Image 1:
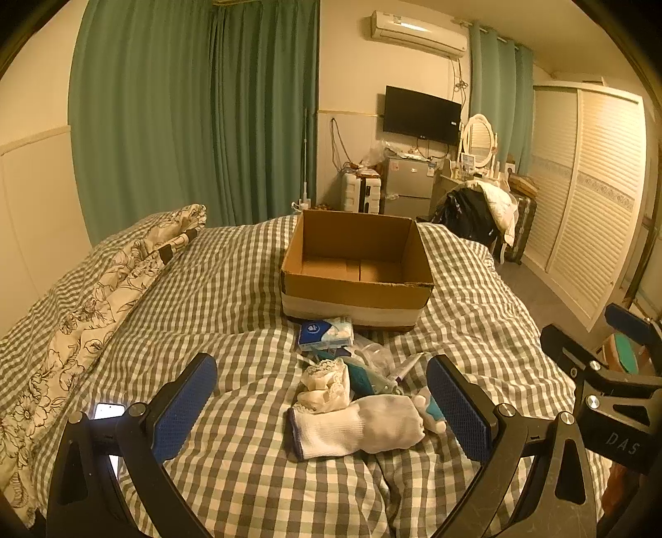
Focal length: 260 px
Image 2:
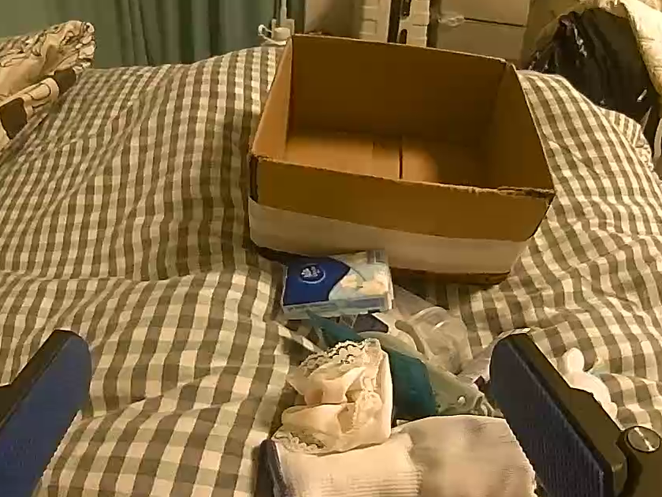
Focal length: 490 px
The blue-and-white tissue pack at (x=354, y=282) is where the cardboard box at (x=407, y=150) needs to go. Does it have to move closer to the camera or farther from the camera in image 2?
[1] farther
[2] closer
[2]
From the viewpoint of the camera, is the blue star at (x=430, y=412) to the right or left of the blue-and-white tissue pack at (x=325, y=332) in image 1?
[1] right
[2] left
[1]
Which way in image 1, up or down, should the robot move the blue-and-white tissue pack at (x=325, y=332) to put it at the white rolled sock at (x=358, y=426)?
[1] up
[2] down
[2]
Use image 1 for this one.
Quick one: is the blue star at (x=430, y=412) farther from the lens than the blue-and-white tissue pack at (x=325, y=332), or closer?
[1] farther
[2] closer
[2]
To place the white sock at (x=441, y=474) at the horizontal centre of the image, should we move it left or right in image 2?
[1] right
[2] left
[2]
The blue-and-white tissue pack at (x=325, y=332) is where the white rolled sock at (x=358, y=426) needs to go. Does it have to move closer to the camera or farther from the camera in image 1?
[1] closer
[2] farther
[2]
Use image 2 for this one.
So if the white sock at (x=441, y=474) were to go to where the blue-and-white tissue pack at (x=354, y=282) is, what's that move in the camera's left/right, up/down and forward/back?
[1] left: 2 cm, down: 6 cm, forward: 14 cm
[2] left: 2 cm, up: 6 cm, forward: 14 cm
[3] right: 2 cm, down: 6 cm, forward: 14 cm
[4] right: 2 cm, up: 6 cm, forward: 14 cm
[2]
